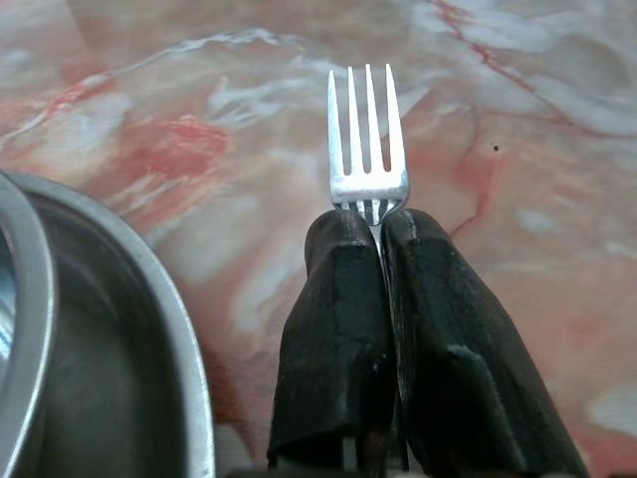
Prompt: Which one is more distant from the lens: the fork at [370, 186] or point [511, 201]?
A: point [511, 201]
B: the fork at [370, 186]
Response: A: point [511, 201]

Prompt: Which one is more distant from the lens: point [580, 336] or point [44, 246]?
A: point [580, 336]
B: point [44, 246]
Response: A: point [580, 336]

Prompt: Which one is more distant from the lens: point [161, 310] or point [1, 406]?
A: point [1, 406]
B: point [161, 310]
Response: B: point [161, 310]

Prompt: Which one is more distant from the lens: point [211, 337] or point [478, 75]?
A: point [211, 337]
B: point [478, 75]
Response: B: point [478, 75]

